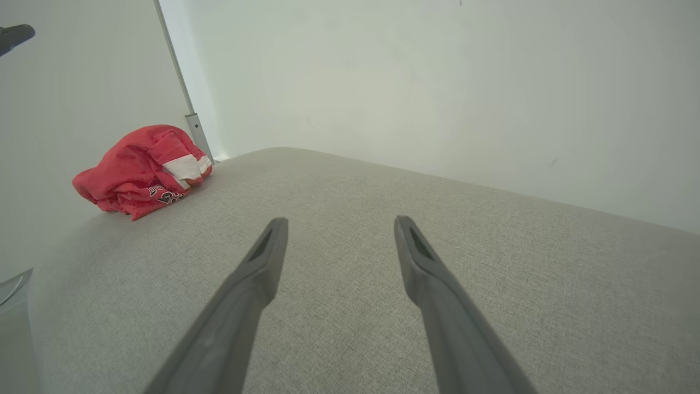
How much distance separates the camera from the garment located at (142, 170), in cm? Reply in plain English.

The distance between the lens and the garment located at (142, 170) is 38.0 centimetres.

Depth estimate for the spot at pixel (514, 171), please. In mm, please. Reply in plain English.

Seen from the camera, the spot at pixel (514, 171) lies at a depth of 483 millimetres.

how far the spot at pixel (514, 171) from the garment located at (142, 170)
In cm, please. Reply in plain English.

The 3D distance between the spot at pixel (514, 171) and the garment located at (142, 170) comes to 60.8 centimetres.

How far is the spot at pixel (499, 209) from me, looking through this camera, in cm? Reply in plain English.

The z-distance from the camera to the spot at pixel (499, 209) is 31.0 centimetres.

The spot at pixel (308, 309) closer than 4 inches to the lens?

No

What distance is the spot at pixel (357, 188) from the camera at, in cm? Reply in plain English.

From the viewpoint of this photo, the spot at pixel (357, 188) is 38.7 centimetres away.

